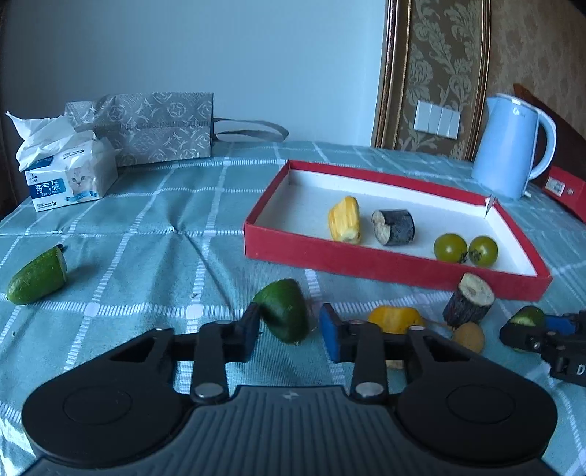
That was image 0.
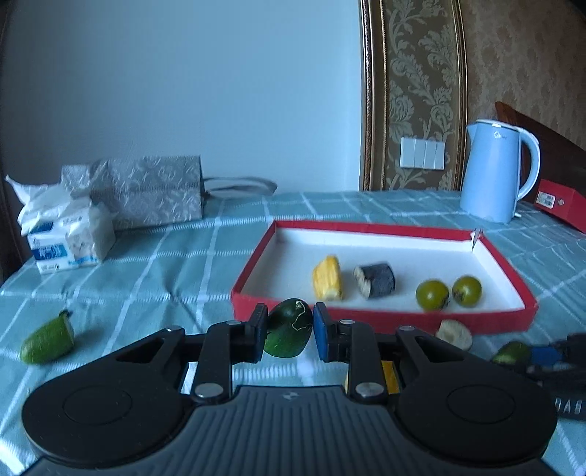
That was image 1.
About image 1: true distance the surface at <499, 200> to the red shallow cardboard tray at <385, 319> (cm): 51.3
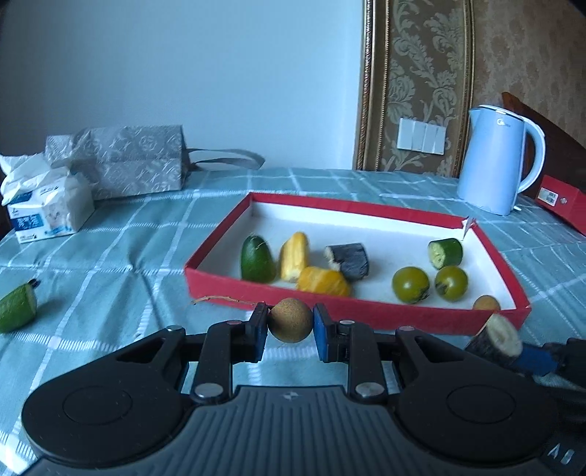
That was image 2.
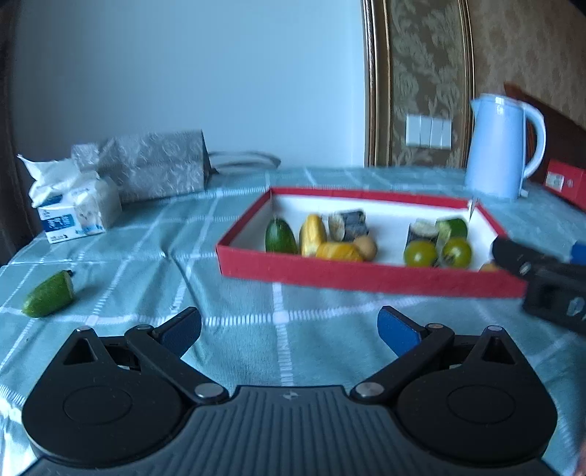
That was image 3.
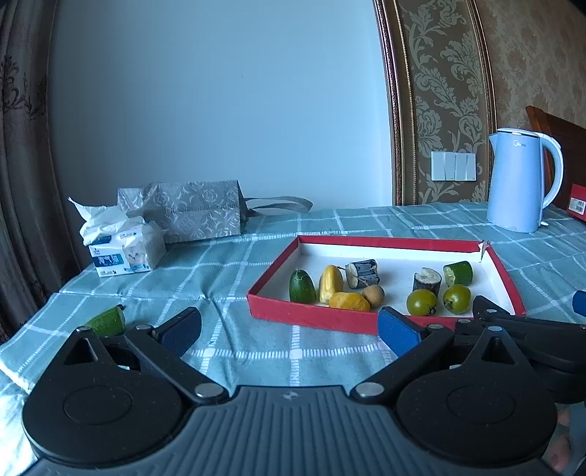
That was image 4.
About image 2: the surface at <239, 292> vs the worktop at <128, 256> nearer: surface at <239, 292>
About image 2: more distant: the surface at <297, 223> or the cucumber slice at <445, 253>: surface at <297, 223>
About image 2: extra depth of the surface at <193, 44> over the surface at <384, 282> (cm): 28.2
